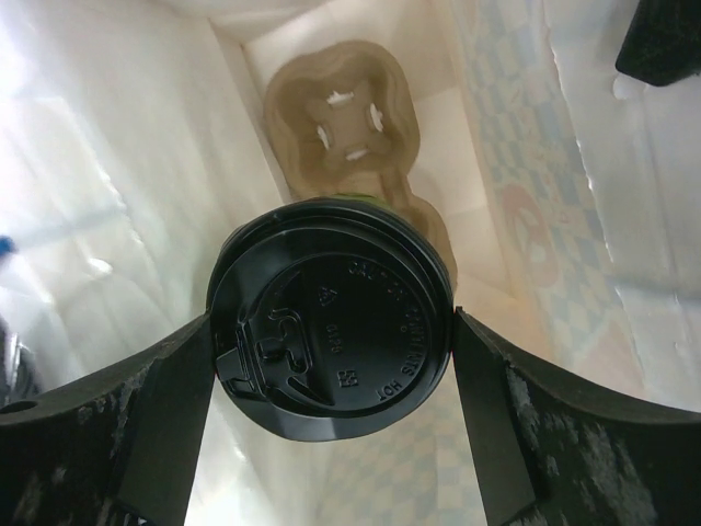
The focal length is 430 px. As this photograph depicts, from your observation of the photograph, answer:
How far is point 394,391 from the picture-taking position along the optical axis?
0.141 m

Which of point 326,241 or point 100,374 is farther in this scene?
point 326,241

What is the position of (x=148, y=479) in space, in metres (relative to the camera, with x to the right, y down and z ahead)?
(-0.043, 0.045, 0.089)

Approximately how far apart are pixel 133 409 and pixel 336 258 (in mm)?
70

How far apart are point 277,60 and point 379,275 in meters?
0.266

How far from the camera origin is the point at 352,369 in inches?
5.58

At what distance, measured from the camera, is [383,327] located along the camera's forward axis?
138mm

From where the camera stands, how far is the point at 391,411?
0.143 m

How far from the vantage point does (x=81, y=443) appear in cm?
6.8

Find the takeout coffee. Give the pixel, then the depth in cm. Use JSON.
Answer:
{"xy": [330, 330], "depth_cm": 14.0}

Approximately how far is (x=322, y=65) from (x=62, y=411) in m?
0.315

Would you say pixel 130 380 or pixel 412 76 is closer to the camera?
pixel 130 380

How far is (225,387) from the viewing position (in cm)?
14.7

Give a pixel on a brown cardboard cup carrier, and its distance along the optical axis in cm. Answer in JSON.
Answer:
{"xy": [345, 122], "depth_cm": 34.7}

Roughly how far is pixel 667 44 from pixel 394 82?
0.261 meters

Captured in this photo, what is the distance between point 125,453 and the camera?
8.1 cm

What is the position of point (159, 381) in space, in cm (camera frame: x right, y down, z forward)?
(-4.3, 2.6, 9.5)

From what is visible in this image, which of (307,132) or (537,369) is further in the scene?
(307,132)

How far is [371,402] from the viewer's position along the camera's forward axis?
14.3cm
